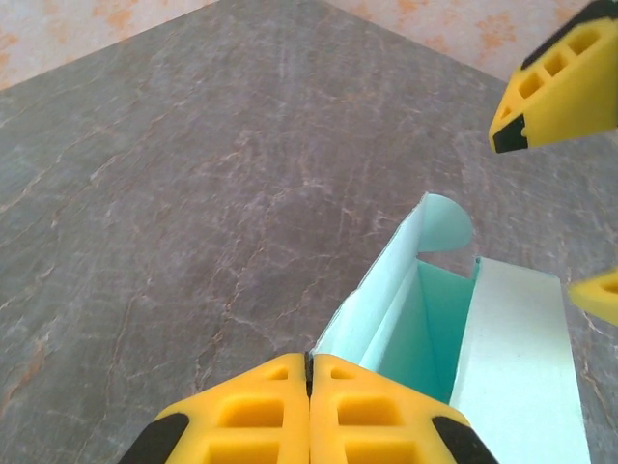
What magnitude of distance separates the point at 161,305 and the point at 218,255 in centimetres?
5.5

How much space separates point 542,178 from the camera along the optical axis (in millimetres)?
413

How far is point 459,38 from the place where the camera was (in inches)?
22.77

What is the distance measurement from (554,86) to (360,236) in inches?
7.20

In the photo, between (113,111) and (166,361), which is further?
(113,111)

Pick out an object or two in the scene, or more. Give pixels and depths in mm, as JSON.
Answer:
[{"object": "box", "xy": [454, 308], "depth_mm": 208}]

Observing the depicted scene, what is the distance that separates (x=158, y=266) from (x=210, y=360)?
0.267ft

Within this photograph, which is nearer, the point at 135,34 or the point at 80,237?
the point at 80,237

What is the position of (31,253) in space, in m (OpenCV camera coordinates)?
(-0.195, 0.015, 0.269)

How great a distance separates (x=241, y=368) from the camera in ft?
0.80

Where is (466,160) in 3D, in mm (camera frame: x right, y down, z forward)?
(176, -78, 410)

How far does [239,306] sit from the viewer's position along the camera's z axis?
0.27 meters

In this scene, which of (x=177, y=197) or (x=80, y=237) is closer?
(x=80, y=237)

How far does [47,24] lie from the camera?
1.234ft

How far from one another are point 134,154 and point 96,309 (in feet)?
0.50

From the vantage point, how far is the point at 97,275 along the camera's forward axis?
0.27m

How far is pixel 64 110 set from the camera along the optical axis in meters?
0.36

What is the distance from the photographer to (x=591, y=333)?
0.986 feet
